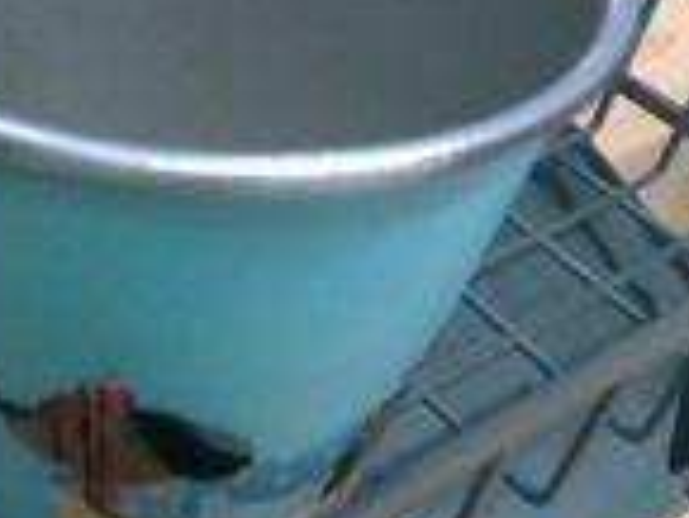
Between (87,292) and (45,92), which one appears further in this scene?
(45,92)

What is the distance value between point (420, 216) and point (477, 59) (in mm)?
46

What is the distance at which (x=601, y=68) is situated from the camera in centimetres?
9.5

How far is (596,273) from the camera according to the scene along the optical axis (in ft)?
0.878

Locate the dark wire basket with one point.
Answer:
(615, 358)

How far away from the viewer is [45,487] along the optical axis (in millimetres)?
116

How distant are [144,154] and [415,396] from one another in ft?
0.527

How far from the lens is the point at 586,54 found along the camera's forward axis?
97 millimetres

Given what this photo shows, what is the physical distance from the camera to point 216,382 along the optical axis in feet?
0.323

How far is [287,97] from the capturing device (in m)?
0.155

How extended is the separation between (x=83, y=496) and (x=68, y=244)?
4.4 cm

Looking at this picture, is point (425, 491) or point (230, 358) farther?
point (425, 491)

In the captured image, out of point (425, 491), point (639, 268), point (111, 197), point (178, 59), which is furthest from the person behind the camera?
point (639, 268)

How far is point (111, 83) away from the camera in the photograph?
0.504ft

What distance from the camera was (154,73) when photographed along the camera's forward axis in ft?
0.509

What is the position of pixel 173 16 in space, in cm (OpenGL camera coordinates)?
(-2.5, 3.6, -15.0)

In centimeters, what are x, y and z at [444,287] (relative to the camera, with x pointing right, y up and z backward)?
(0.9, -0.3, -10.9)

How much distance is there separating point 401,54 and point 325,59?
0.043 ft
